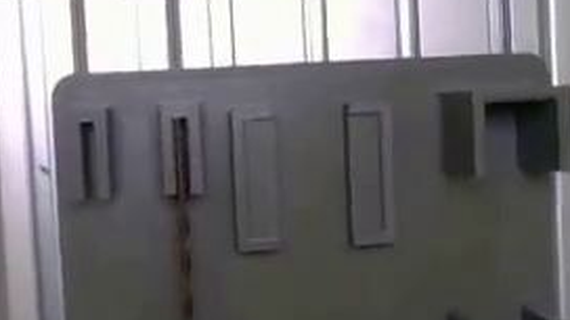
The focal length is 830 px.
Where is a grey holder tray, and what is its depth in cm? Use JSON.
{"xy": [371, 195], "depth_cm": 33.9}
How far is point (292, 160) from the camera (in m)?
0.34
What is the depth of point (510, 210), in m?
0.35
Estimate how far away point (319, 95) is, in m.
0.34
